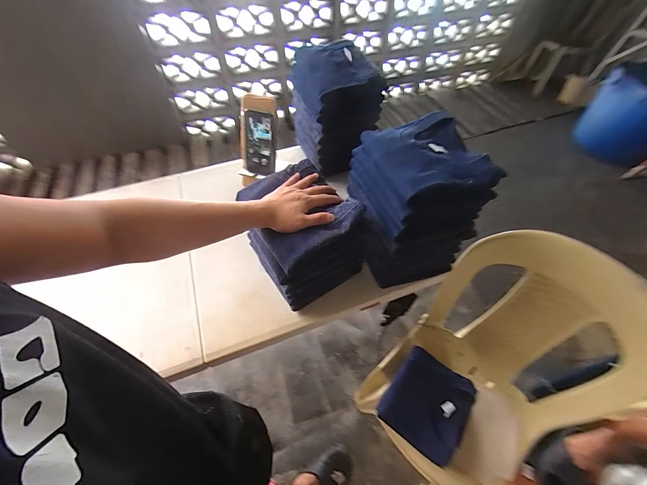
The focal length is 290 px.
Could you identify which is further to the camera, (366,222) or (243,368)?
(243,368)

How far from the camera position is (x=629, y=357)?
628 mm

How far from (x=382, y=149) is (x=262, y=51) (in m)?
2.36

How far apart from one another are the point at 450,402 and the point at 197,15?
8.430 feet

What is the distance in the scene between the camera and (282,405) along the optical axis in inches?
49.66

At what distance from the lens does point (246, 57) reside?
7.623ft

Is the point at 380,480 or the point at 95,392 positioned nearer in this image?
the point at 95,392

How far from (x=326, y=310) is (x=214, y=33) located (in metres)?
2.28

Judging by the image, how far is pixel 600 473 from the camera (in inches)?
40.74

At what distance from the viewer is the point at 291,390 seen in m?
1.30

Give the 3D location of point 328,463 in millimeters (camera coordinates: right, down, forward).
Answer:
(19, 838, 1096)

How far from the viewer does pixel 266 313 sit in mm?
666

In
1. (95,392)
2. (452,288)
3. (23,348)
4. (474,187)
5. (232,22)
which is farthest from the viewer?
(232,22)

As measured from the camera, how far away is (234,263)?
0.73m

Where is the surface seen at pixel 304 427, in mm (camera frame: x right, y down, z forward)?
(-82, 778, 1213)

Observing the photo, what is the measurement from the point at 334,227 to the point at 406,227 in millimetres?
129

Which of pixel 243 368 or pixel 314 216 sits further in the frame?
pixel 243 368

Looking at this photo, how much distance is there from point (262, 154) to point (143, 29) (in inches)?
80.50

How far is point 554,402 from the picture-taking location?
758 mm

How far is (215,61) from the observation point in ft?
7.29

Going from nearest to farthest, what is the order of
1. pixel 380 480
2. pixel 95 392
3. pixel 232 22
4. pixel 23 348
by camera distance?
pixel 23 348, pixel 95 392, pixel 380 480, pixel 232 22

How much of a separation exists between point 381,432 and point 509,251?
3.029 feet

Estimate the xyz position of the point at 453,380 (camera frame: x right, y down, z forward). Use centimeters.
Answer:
(34.7, 37.1, 77.3)
